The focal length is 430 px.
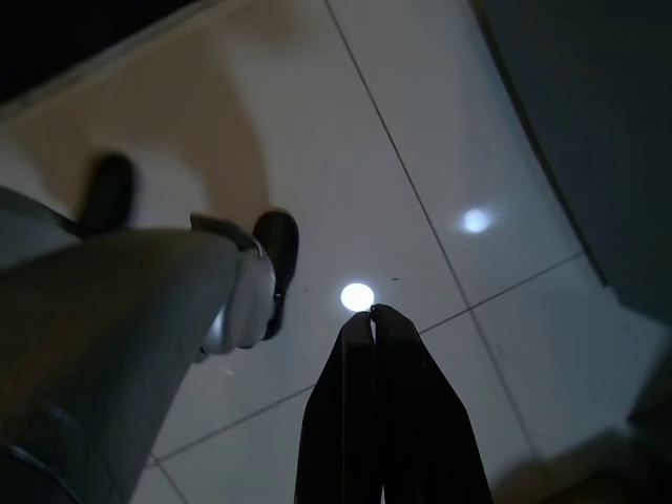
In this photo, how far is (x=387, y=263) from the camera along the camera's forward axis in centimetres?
64.6

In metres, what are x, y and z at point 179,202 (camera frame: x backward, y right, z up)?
(-0.614, -0.225, 0.062)

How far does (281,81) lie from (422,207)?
0.898 ft

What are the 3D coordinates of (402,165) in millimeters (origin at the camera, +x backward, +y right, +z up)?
(-627, 101, 118)

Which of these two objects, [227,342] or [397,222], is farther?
[397,222]

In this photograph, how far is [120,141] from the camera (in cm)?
59.5

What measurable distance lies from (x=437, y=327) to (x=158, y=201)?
459 mm

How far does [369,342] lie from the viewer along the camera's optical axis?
86 mm

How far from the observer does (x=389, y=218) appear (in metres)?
0.638

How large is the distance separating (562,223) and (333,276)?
35.9cm

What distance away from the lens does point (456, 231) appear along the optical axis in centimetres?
64.4

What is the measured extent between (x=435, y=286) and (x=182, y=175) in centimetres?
41.1

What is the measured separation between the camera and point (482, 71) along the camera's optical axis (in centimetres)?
60.3

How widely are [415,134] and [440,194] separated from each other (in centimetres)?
9.6

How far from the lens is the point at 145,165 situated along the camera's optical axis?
1.968 feet

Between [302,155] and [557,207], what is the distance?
0.390 metres

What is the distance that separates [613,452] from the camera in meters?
0.761

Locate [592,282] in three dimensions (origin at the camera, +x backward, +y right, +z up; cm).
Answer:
(-65.7, 40.3, -5.9)

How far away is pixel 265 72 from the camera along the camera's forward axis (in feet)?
1.951

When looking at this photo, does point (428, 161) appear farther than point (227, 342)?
Yes

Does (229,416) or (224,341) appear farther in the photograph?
(229,416)
